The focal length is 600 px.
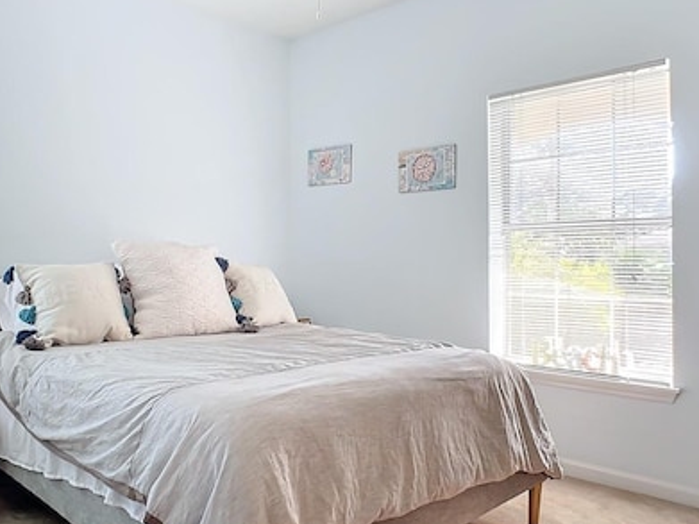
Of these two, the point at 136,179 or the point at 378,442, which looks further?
the point at 136,179

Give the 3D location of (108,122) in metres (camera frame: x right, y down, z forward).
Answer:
(-1.47, -0.85, 3.49)

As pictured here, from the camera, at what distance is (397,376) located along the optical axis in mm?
2000

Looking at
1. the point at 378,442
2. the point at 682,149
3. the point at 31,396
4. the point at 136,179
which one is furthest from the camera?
the point at 136,179

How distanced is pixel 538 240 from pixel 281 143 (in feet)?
6.92

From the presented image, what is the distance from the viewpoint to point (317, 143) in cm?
444

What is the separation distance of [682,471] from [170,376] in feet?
8.04

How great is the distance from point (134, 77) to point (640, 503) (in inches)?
142

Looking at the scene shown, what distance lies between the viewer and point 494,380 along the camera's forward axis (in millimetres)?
2268

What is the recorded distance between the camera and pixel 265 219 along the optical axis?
4454 mm

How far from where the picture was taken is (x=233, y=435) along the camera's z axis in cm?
145

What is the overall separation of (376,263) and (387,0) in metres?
1.73

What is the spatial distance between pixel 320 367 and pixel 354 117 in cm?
253

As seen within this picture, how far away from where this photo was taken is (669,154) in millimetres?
3025

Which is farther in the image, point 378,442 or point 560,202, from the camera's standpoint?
point 560,202

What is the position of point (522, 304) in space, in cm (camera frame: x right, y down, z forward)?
(96, 24, 349)

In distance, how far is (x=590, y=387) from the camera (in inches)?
126

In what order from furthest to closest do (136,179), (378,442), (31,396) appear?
(136,179) → (31,396) → (378,442)

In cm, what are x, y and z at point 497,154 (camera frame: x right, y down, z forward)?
(85, -62, 358)

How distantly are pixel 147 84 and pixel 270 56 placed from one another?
3.76 ft

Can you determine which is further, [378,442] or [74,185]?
[74,185]

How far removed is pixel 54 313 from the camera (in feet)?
8.57

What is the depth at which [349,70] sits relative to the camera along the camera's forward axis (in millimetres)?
4253
